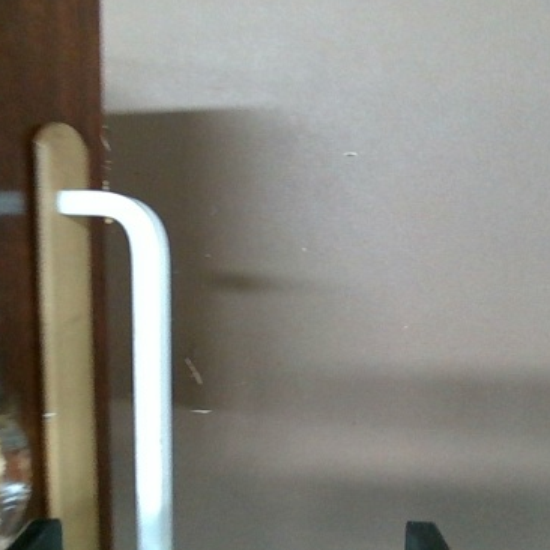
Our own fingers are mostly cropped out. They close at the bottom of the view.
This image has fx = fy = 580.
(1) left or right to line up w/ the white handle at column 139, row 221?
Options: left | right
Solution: left
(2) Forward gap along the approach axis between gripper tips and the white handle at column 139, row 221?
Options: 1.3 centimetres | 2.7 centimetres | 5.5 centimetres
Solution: 1.3 centimetres
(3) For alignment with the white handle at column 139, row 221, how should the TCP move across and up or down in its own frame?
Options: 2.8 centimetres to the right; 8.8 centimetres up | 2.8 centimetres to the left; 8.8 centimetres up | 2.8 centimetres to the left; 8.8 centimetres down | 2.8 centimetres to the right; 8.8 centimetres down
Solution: 2.8 centimetres to the left; 8.8 centimetres up
